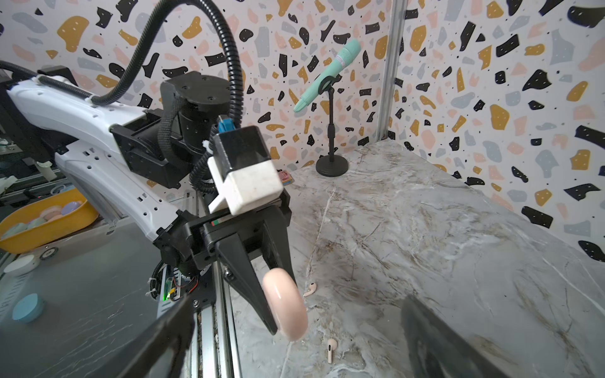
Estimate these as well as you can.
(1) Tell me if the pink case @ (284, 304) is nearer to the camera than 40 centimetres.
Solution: Yep.
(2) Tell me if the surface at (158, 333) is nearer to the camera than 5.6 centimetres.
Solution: Nope.
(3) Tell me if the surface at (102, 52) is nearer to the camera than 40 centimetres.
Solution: Nope.
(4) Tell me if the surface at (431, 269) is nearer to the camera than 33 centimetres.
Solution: Nope.
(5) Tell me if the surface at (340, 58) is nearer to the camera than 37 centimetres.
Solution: Nope.
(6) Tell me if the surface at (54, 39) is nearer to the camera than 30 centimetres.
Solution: Nope.
